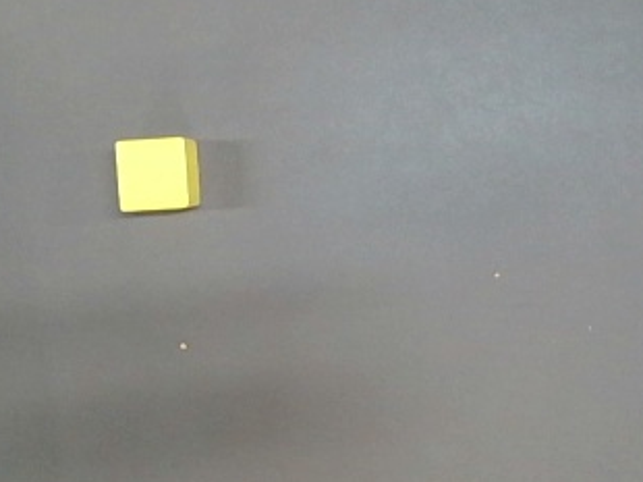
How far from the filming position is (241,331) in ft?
2.036

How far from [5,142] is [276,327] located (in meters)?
0.251

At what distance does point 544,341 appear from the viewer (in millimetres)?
609

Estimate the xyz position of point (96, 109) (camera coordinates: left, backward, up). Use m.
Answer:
(0.170, -0.614, 0.100)

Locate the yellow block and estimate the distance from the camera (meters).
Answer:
[158, 175], 0.564 meters

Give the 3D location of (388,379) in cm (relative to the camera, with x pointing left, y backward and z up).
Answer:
(-5.2, -61.7, -10.6)

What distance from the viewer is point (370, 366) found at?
617 mm

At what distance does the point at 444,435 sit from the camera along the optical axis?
61.8cm

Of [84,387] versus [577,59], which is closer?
[577,59]

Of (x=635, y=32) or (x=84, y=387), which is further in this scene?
(x=84, y=387)

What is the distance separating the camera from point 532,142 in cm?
59.8

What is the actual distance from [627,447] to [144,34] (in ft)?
1.594

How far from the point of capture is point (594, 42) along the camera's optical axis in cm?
59.0

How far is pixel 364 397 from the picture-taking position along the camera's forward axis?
0.619 metres

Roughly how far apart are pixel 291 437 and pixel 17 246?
25.8cm

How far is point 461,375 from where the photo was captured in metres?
0.614

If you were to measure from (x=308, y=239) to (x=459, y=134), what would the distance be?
139 mm
